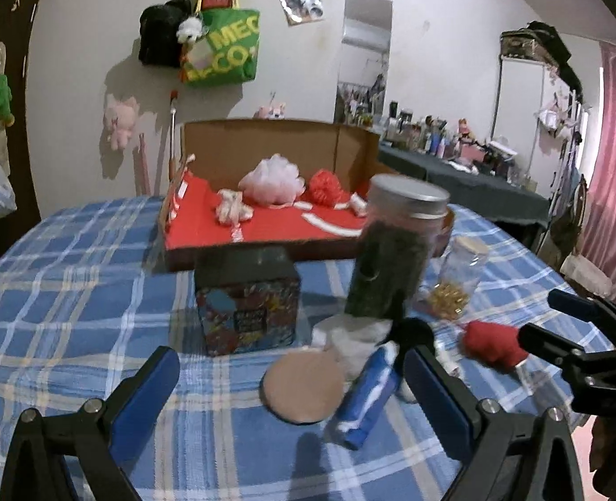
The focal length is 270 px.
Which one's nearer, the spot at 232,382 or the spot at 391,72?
The spot at 232,382.

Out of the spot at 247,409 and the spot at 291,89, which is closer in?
The spot at 247,409.

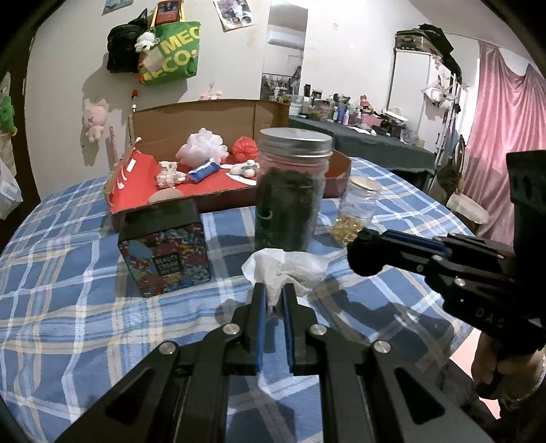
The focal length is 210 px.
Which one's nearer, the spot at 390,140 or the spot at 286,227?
The spot at 286,227.

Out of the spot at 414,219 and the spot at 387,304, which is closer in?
The spot at 387,304.

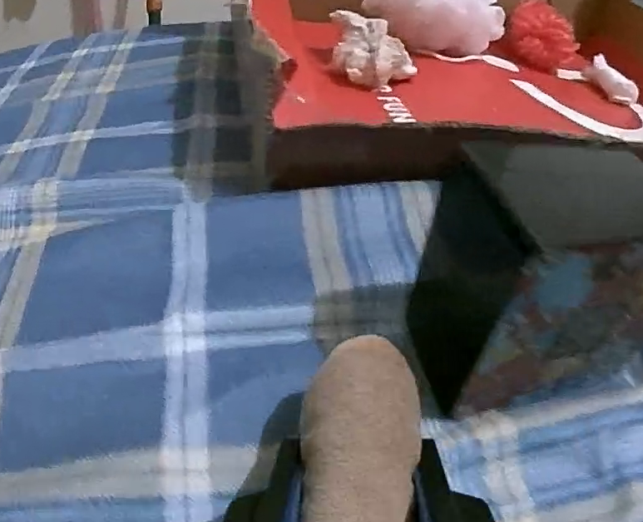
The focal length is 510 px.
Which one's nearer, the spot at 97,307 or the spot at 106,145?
The spot at 97,307.

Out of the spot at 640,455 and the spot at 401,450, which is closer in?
The spot at 401,450.

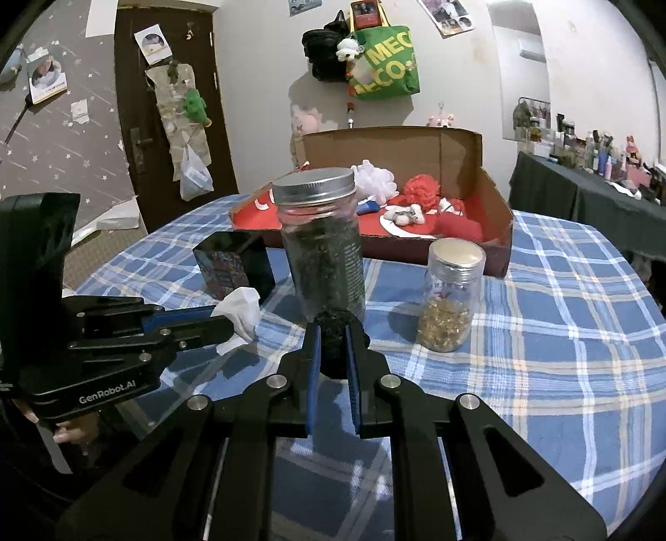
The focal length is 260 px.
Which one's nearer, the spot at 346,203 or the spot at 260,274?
The spot at 346,203.

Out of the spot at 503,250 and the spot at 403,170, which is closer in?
The spot at 503,250.

